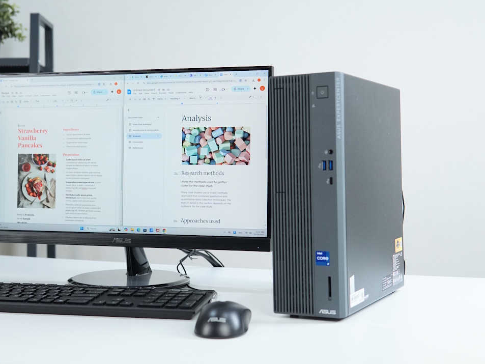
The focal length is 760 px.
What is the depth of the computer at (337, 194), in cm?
108.5
